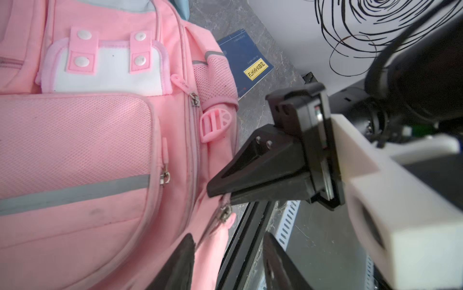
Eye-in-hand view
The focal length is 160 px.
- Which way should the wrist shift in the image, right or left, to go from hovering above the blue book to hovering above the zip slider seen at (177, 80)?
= left
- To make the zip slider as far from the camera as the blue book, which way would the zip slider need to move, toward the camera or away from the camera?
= away from the camera
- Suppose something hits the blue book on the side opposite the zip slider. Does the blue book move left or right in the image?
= left
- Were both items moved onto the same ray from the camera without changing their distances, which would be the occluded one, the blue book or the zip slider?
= the blue book
